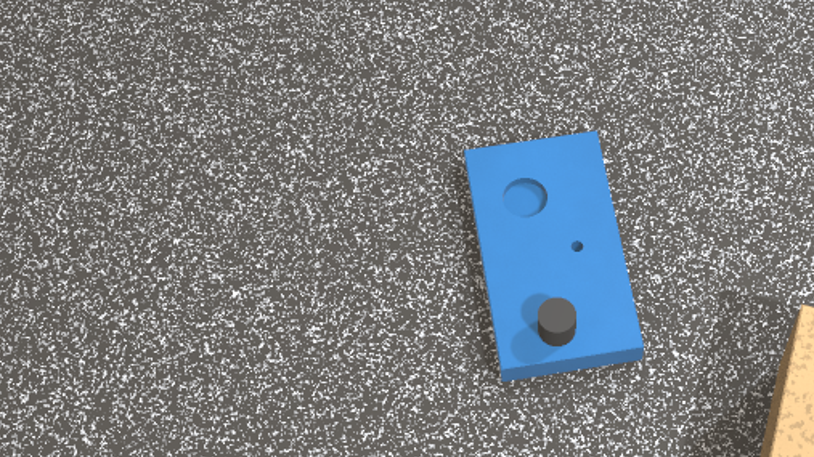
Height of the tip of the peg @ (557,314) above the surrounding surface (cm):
1.5
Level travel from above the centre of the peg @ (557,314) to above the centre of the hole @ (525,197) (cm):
6.7
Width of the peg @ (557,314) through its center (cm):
1.7
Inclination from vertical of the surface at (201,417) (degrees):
90
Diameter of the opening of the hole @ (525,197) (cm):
2.0
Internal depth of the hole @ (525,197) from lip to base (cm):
0.5
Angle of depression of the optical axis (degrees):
62
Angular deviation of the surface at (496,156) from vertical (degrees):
90
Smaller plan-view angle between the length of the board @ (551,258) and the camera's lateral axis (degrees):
83
